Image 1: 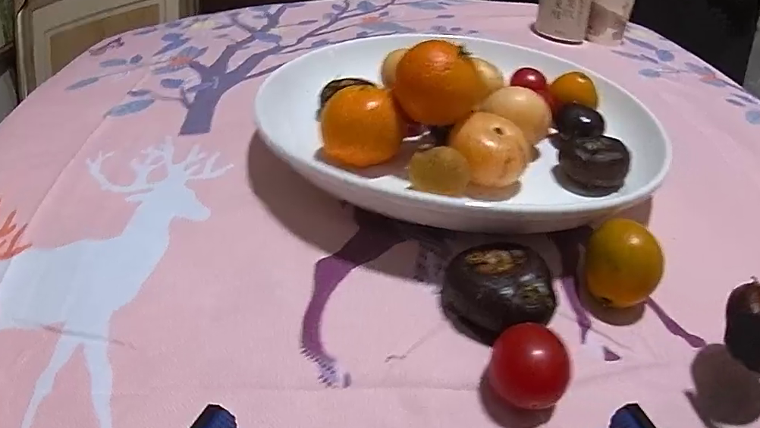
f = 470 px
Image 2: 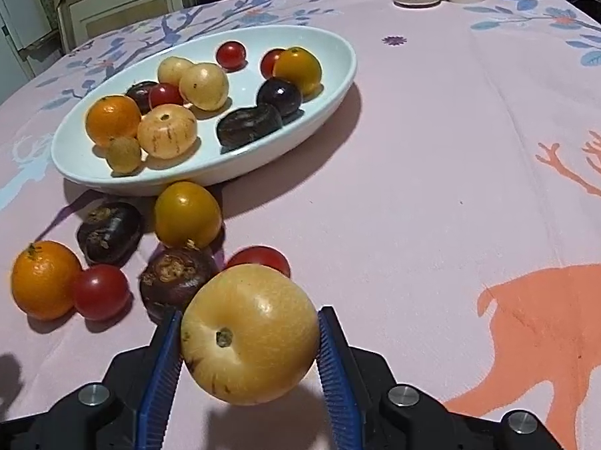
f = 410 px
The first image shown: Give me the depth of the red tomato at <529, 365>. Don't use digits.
Fifteen centimetres
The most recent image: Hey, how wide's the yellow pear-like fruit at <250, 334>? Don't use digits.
Four centimetres
